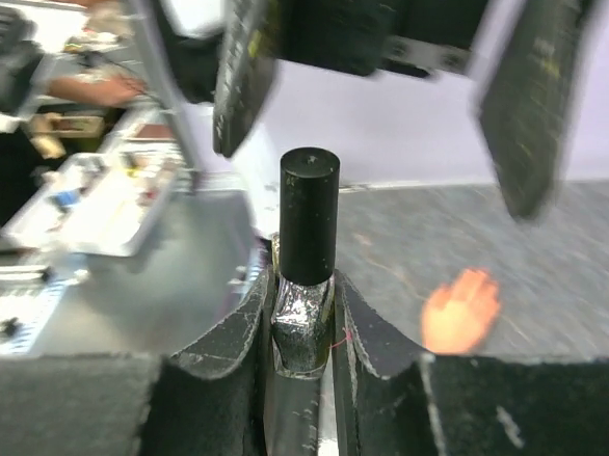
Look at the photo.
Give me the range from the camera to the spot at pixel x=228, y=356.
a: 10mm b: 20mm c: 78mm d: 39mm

c

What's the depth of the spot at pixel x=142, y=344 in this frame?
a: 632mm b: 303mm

a

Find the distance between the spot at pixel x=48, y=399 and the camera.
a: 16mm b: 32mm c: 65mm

b

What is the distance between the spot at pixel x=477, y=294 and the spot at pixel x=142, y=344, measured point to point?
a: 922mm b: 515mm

b

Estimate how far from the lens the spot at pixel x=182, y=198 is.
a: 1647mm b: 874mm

b

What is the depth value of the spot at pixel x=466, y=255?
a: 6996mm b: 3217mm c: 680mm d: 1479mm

c

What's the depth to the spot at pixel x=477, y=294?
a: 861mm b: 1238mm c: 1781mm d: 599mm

d

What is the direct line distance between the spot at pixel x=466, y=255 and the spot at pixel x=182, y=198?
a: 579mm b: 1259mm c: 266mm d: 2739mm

a

